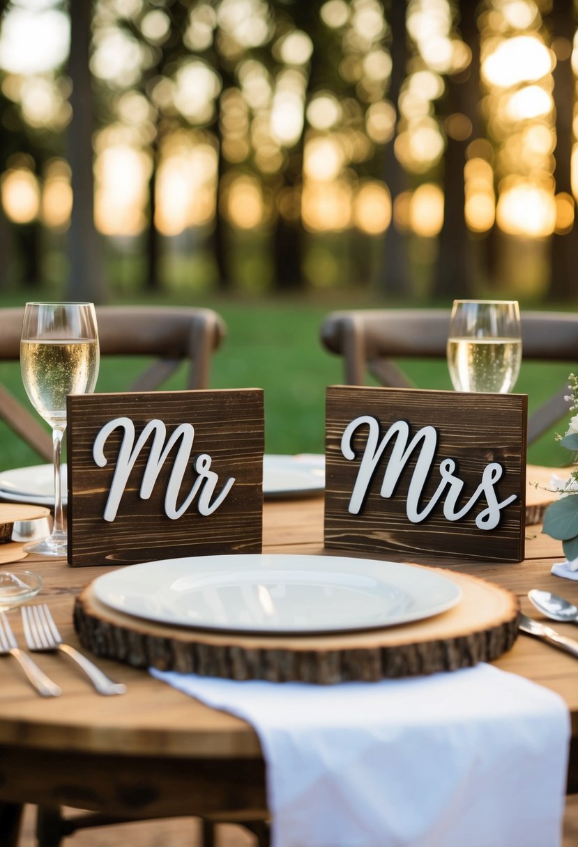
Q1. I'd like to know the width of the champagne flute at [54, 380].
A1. My estimate is 6.6 cm.

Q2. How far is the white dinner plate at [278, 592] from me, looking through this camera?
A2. Close to 119.4 cm.

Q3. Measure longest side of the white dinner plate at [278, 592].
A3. Probably 27.4 cm.

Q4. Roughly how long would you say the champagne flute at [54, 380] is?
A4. Maybe 22.7 cm.

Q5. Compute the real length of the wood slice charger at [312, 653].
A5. Roughly 29.3 cm at its longest.

